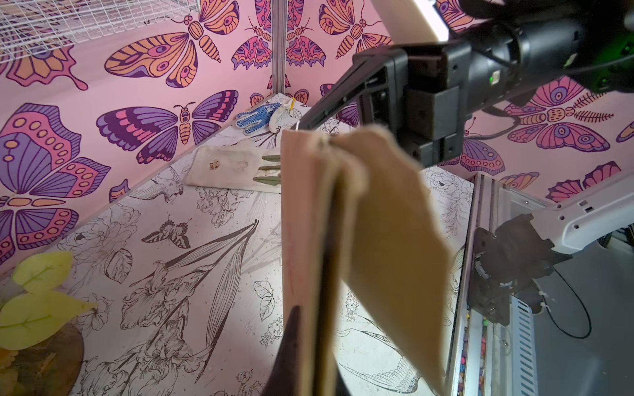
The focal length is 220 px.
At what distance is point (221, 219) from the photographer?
496 millimetres

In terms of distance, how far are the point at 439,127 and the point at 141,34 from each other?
55.7 cm

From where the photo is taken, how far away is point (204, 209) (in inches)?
19.94

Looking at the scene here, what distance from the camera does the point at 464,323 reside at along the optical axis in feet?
1.38

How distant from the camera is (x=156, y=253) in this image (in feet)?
1.43

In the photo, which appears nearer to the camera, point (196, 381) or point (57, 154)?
point (196, 381)

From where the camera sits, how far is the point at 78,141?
41.4 cm

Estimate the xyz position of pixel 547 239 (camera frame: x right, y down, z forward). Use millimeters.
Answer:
(386, 68, 356)

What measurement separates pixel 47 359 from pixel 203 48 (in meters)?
0.60

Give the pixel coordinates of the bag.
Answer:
(387, 220)

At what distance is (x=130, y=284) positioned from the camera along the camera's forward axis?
15.68 inches

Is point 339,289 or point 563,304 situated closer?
point 339,289

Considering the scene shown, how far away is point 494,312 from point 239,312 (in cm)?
49.1

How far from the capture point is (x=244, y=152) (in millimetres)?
606

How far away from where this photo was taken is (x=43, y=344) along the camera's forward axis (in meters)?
0.28

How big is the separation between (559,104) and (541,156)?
0.13 metres

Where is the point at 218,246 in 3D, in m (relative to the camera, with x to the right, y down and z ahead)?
(-0.181, 0.101, 0.459)
